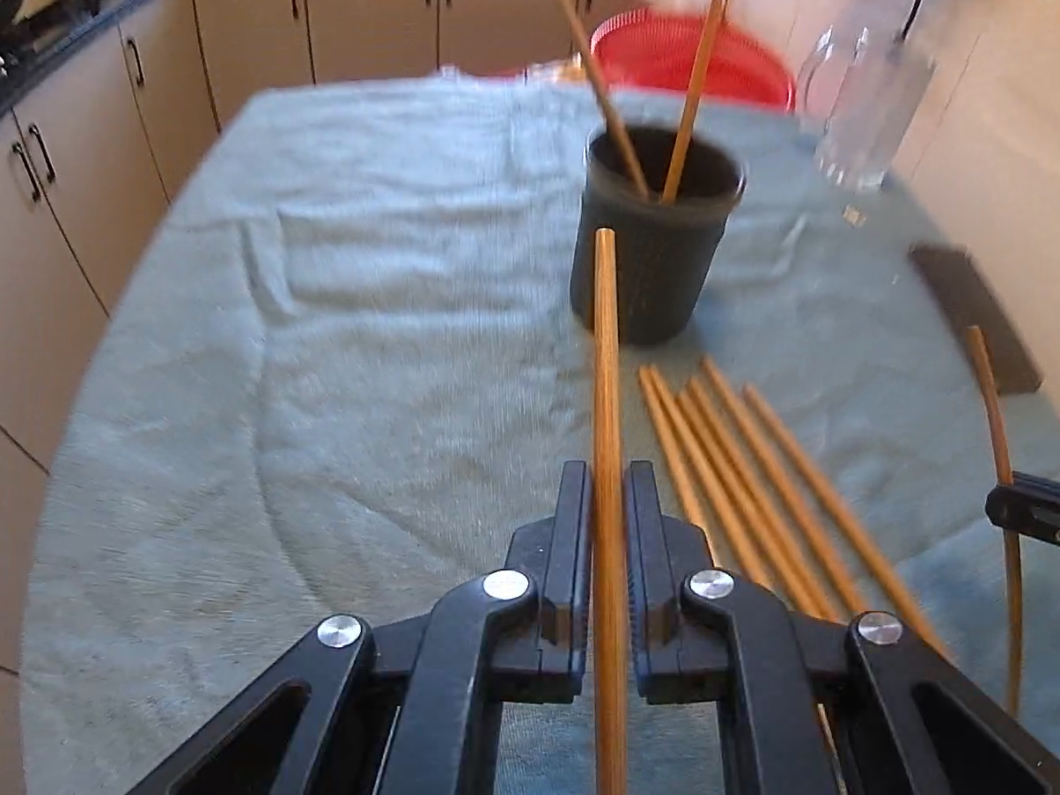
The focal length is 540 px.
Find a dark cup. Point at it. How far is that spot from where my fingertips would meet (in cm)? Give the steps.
Where the fingertips would meet: pixel (609, 479), depth ≈ 13.1 cm
Dark cup: pixel (658, 246), depth ≈ 25.5 cm
Ahead = object depth - fingertip depth = 25.5 - 13.1 = 12.4 cm
Right of the fingertips ≈ 2.3 cm
Down from the fingertips ≈ -7.9 cm
Total distance = sqrt(ahead^2 + right^2 + down^2) = sqrt(12.4^2 + 2.3^2 + (-7.9)^2) = 14.9 cm
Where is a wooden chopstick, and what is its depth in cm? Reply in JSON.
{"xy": [607, 422], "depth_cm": 12.7}
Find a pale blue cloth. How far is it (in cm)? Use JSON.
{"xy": [306, 369], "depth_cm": 25.7}
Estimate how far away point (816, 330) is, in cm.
34.3
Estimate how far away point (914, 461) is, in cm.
28.5
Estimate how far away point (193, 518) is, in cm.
19.0
